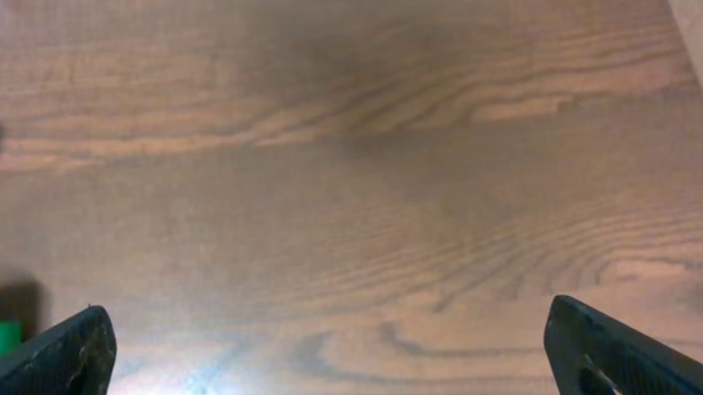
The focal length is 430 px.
(1) Tell me how far into the scene pixel (48, 299) sits, measured from the camera. Use a full sentence.
Solution: In this image, the depth of pixel (48, 299) is roughly 355 millimetres.
(2) Are the camera and pixel (377, 197) less than 600 millimetres apart? Write 1 for yes and 0 for no.
Solution: 1
(3) Give me the depth of pixel (216, 288). Use a full sentence.
Solution: The estimated depth of pixel (216, 288) from the camera is 380 millimetres.
(4) Check: pixel (445, 157) nearer than 1000 millimetres to camera? Write 1 for yes and 0 for no.
Solution: 1
(5) From the camera's point of view, which is nearer: pixel (412, 41) or pixel (165, 213)? Use a full sentence.
Solution: When pixel (412, 41) and pixel (165, 213) are compared by distance to the camera, the closer is pixel (165, 213).
(6) what's the real distance pixel (377, 197) to pixel (445, 157)
Use a full sentence.
Solution: The Euclidean distance from pixel (377, 197) to pixel (445, 157) measures 83 millimetres.
